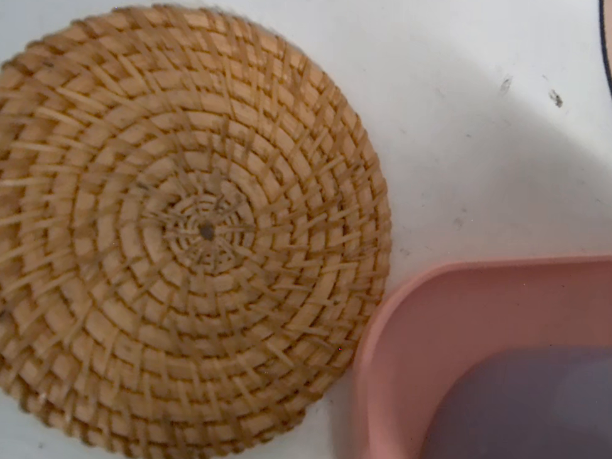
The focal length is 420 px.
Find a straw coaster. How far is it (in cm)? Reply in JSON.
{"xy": [160, 204], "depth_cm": 10.9}
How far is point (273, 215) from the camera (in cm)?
11.9
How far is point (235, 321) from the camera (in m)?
0.114
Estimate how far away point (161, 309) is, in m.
0.108
